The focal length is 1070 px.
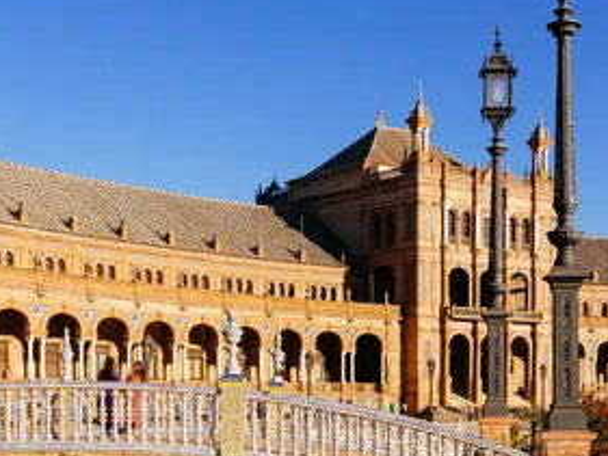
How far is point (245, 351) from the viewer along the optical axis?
66.1m

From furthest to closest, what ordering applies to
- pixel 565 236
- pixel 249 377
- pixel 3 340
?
1. pixel 249 377
2. pixel 3 340
3. pixel 565 236

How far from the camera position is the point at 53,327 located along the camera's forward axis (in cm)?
5422

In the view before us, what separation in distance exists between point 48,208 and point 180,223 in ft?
37.7

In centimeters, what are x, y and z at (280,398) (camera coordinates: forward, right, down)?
(1497, -33, 240)

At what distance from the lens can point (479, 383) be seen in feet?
250

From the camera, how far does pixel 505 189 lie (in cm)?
7455

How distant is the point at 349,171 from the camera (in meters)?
80.9

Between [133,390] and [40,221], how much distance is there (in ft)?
146

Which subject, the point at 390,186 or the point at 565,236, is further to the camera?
the point at 390,186

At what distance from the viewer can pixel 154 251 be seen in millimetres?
63490

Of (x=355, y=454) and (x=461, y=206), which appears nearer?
(x=355, y=454)

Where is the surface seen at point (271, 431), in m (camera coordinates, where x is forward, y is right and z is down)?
(14.82, -0.45, 2.84)

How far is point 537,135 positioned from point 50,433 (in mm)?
70274

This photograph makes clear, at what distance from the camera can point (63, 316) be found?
53390 millimetres

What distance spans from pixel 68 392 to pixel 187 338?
45.1 meters

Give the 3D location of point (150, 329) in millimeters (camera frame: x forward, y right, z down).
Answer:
(59953, -8702, 5767)

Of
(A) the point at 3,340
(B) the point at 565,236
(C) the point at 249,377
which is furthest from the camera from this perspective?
(C) the point at 249,377

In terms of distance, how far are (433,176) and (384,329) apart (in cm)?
1129

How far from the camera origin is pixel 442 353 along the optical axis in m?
73.8

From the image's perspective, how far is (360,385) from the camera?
6976 centimetres

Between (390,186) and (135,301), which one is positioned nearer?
(135,301)

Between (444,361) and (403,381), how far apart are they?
308cm
